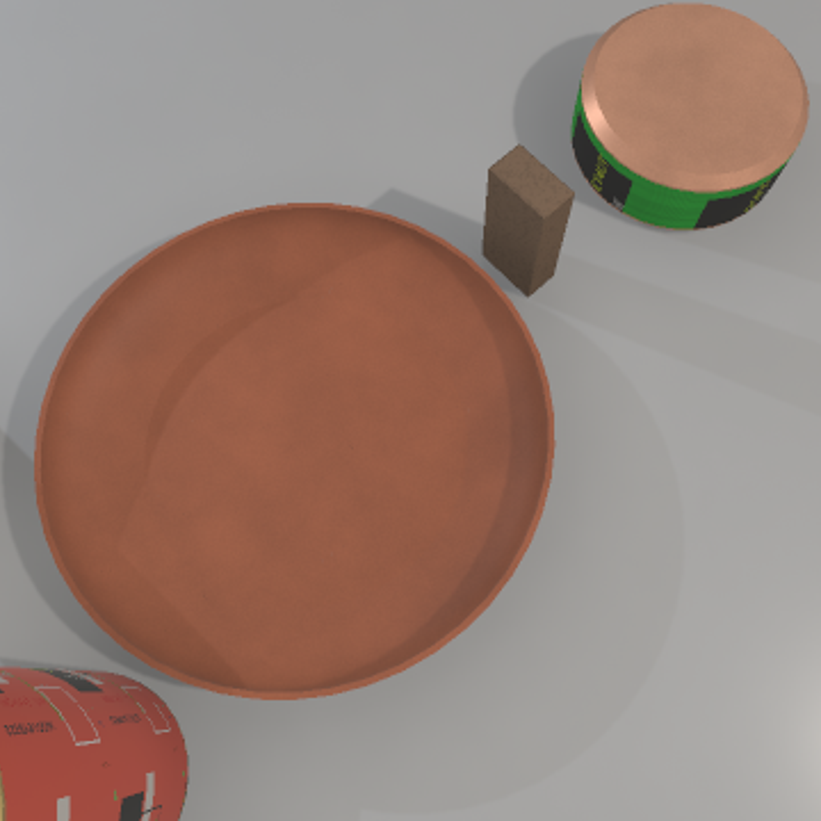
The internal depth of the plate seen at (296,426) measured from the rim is 2 cm.
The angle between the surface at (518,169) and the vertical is 90 deg.
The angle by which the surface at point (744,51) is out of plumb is 90 deg.
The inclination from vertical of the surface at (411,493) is 90 deg.
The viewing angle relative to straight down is 19 deg.
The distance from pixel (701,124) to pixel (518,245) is 8 cm.
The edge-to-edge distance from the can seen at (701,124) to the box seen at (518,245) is 4 cm.
